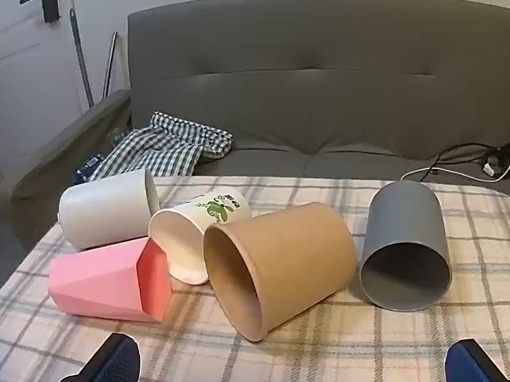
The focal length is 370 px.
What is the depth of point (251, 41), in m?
0.902
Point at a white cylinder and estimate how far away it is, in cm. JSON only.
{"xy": [113, 209], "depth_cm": 33.3}
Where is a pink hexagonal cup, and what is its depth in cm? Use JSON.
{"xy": [123, 282], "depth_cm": 24.6}
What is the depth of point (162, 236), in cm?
31.1
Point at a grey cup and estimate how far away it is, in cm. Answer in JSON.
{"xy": [405, 260], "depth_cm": 32.1}
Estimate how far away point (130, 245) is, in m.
0.263
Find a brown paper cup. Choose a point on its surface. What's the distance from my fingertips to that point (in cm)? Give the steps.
Where the fingertips would meet: at (297, 333), depth ~ 12.9 cm
Brown paper cup: at (279, 263), depth ~ 22.9 cm
Ahead = object depth - fingertip depth = 22.9 - 12.9 = 10.0 cm
Right of the fingertips ~ -1.0 cm
Down from the fingertips ~ -1.7 cm
Distance = sqrt(ahead**2 + right**2 + down**2) = sqrt(10.0**2 + (-1.0)**2 + (-1.7)**2) = 10.2 cm
